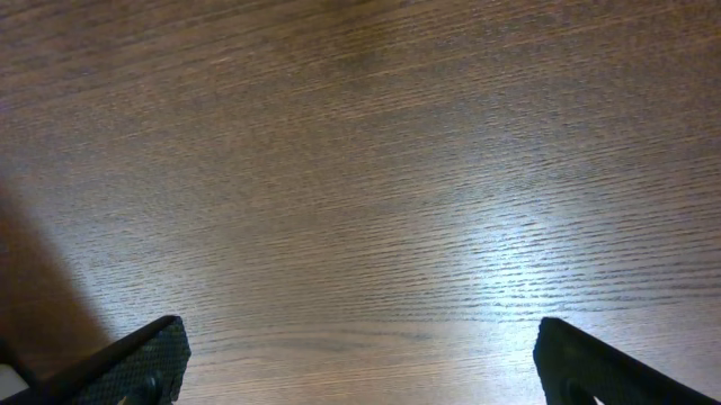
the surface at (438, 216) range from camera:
6.8 inches
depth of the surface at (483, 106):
5.9 inches
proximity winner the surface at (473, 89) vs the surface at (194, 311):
the surface at (473, 89)
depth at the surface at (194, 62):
5.7 inches
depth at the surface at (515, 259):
7.2 inches
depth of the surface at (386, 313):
7.9 inches
